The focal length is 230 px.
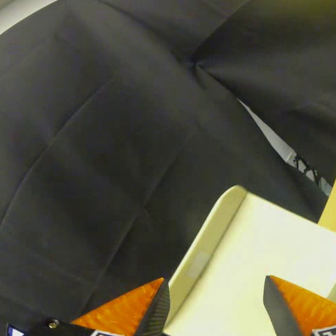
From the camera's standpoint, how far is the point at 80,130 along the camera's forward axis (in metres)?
0.658

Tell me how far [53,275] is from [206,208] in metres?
0.574

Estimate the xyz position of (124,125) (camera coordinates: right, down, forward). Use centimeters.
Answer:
(-13.8, -15.2, 69.1)

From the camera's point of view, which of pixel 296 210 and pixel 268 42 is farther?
pixel 296 210

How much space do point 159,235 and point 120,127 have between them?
40.0cm

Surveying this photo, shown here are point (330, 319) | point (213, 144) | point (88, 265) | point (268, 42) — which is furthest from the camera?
point (213, 144)

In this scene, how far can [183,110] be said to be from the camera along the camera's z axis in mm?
725

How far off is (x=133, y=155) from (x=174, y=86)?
29.2 centimetres

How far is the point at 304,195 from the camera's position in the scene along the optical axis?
2.581ft

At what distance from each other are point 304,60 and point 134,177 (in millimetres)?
622

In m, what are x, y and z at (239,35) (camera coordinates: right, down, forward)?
(0.176, -0.450, 0.531)

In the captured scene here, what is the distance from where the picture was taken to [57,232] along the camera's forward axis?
60.6 cm

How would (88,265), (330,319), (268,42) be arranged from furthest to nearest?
(88,265) → (268,42) → (330,319)

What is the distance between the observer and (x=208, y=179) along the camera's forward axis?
730 millimetres

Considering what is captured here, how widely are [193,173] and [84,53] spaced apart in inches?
24.36

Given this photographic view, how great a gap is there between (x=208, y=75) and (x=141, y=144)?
367 mm

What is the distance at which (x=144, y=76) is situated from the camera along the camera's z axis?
0.702 metres

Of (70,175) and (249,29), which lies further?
(70,175)

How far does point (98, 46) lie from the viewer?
0.670 metres

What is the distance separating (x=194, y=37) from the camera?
64.1 centimetres

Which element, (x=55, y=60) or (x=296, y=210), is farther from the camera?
(x=296, y=210)

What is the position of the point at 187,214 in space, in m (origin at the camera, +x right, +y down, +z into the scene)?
(0.061, 0.172, 0.714)

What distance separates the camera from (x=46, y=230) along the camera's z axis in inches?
23.41
